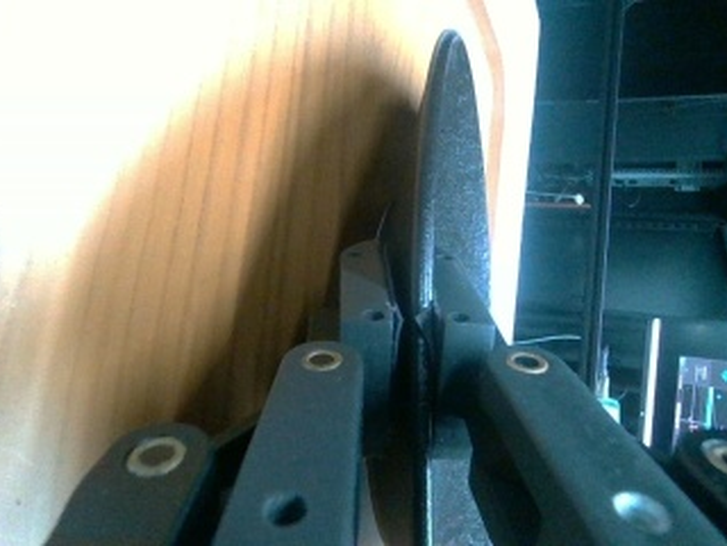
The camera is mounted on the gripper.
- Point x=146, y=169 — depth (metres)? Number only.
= 0.09
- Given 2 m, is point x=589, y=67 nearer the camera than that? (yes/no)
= yes
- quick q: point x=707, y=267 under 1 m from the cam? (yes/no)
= no
